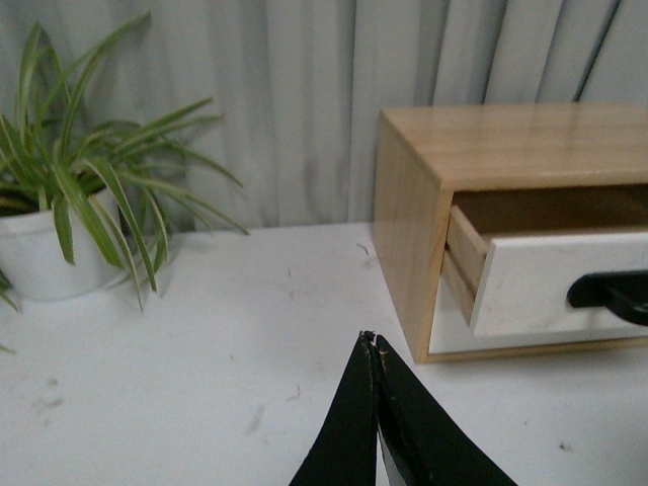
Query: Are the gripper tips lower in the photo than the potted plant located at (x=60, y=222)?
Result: Yes.
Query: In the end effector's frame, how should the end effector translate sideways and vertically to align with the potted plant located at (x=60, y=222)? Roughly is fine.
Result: 26 centimeters left, 10 centimeters down.
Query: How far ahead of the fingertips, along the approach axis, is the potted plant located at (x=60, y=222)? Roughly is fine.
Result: 26 centimeters.
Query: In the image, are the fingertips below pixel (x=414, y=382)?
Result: No.
